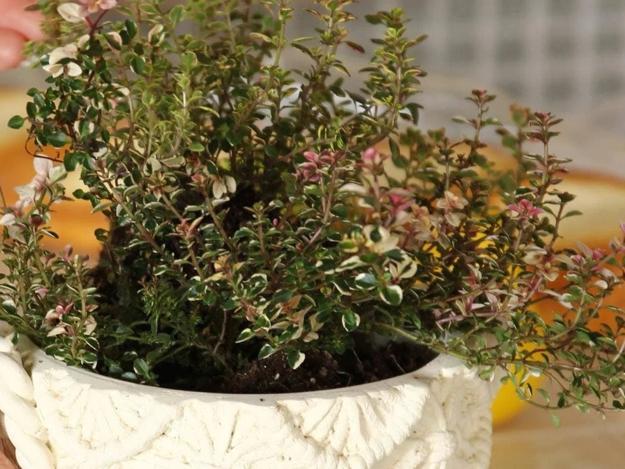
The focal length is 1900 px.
Operator: Could you tell me how long the pot rim is in the real world? Roughly is fine. Write numbers in words.
Robot: thirteen centimetres
